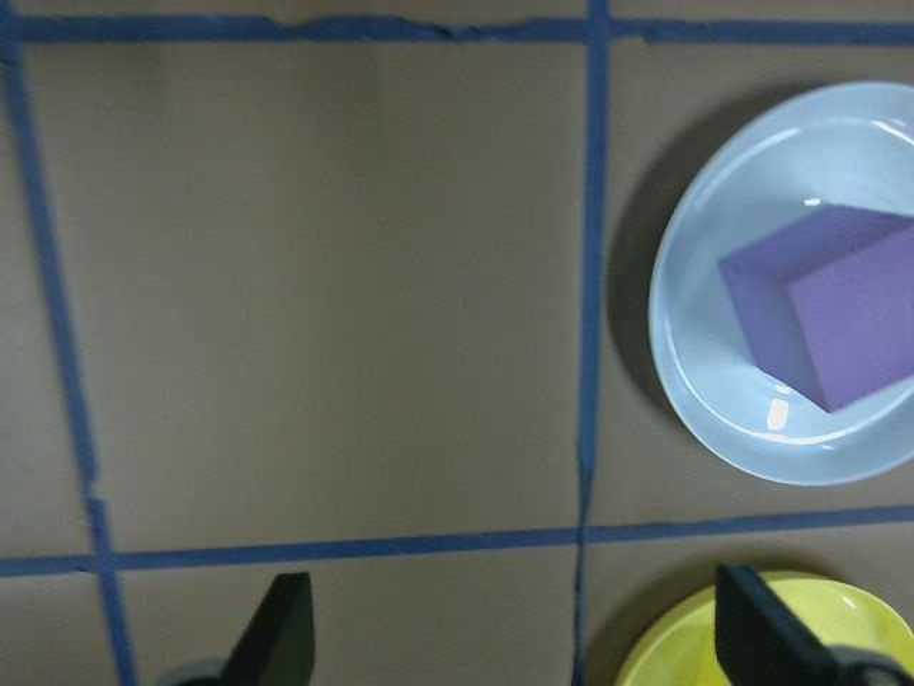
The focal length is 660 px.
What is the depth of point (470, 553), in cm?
34.8
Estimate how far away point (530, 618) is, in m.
0.362
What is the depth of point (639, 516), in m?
0.352
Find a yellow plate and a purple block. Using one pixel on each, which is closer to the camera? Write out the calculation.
Yellow plate: at (674, 656), depth ≈ 36.6 cm
Purple block: at (823, 289), depth ≈ 26.7 cm
Comparison: 26.7 < 36.6
Answer: purple block
